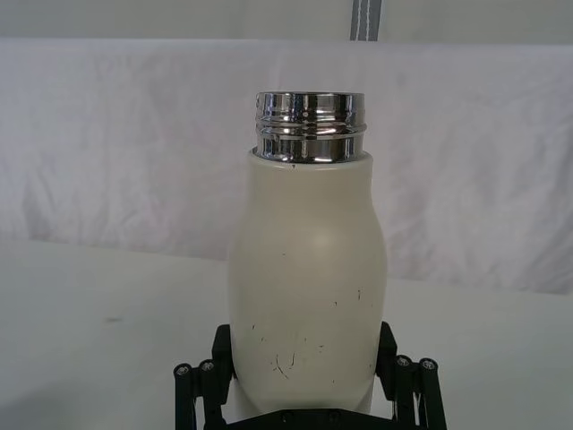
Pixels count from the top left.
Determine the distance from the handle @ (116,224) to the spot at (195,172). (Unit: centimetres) I can't tell, because I don't see any handle.
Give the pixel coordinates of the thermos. (304,269)
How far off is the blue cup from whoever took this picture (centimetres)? No blue cup in view, so I can't say.
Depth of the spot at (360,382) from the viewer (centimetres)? roughly 14.2 cm
